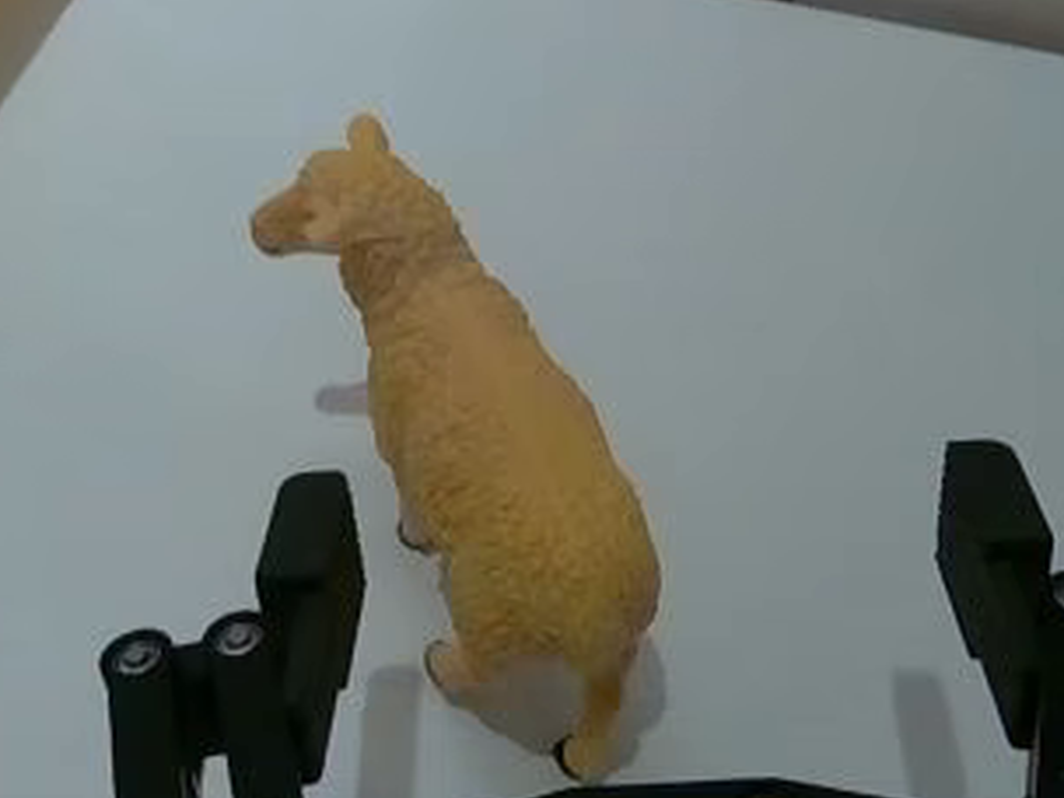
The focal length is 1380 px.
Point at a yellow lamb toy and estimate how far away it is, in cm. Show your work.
Pixel: (491, 460)
Edge pixels: (392, 482), (589, 401)
Apparent span = √((589 − 392)² + (482 − 401)²) = 213 px
Real span ≈ 3.0 cm
Depth = focal length × real span / apparent span = 1380 × 3.0 / 213 = 19.4 cm
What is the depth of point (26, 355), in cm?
24.7
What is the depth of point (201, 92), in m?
0.296
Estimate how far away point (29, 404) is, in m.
0.240
